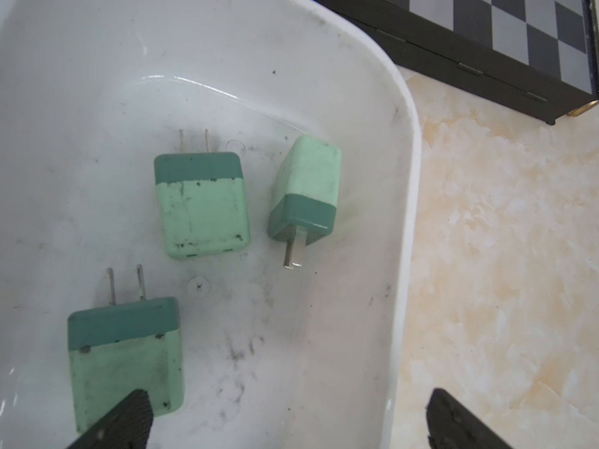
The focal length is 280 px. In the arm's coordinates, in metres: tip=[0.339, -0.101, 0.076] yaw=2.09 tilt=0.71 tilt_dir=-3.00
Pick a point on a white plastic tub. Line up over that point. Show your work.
White plastic tub: at (23, 202)
Where the gripper would land: (257, 368)
Error right in the picture ≈ -0.102 m
Error up in the picture ≈ 0.070 m
Picture right, in the arm's axes = (cos(yaw), sin(yaw)) = (cos(2.09), sin(2.09)) = (-0.496, 0.868)
Picture up, in the arm's axes = (-sin(yaw), cos(yaw)) = (-0.868, -0.496)
Move = error right * picture right + error up * picture up = -0.102 * (-0.496, 0.868) + 0.070 * (-0.868, -0.496) = (-0.010, -0.123) m
Target = tip + move = (0.339, -0.101) + (-0.010, -0.123) = (0.329, -0.224) m
Length of the move = sqrt((-0.010)^2 + (-0.123)^2) = 0.123 m
Already lined up (within 0.02 m)? 0.123 >= 0.02, so no
